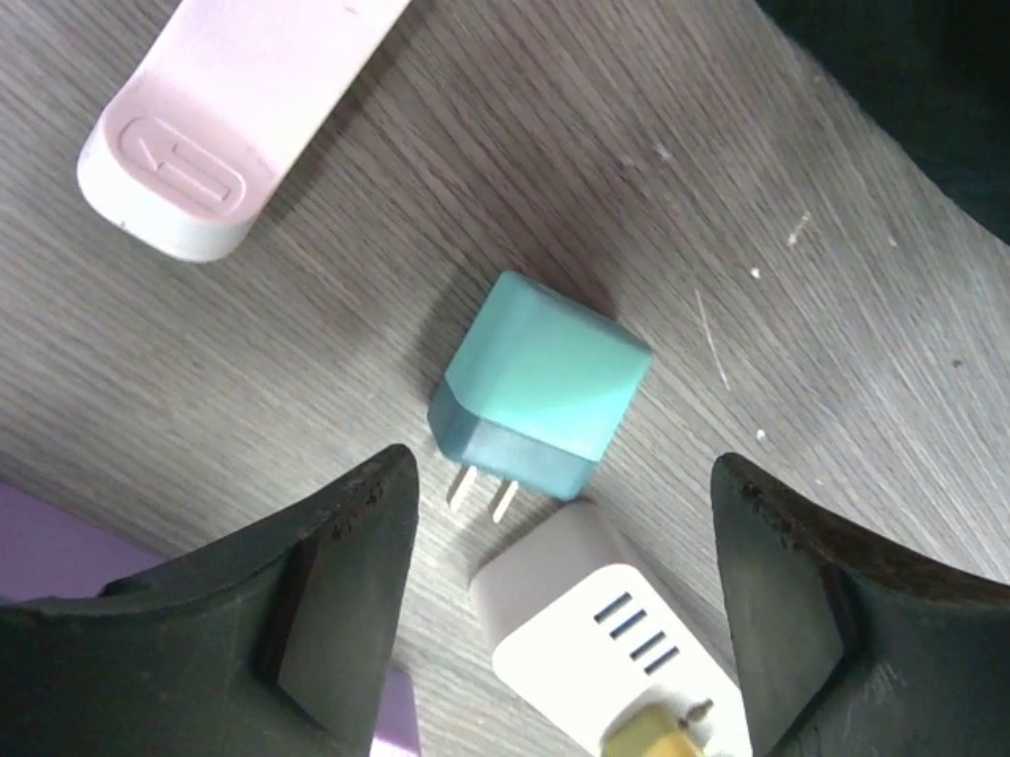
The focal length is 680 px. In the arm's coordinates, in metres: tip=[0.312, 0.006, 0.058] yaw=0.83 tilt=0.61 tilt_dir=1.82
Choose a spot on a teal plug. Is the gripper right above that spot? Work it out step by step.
Teal plug: at (546, 369)
Where the gripper would land: (536, 431)
Error right in the picture ≈ 0.004 m
Error up in the picture ≈ 0.015 m
Picture right, in the arm's axes = (cos(yaw), sin(yaw)) = (cos(0.83), sin(0.83)) = (0.675, 0.738)
Picture up, in the arm's axes = (-sin(yaw), cos(yaw)) = (-0.738, 0.675)
Move = error right × picture right + error up × picture up = 0.004 × (0.675, 0.738) + 0.015 × (-0.738, 0.675) = (-0.008, 0.013) m
Target = tip + move = (0.312, 0.006) + (-0.008, 0.013) = (0.304, 0.019) m
Length of the move = √((-0.008)² + 0.013²) = 0.015 m
Lined up (within 0.02 m)? 0.015 < 0.02, so yes
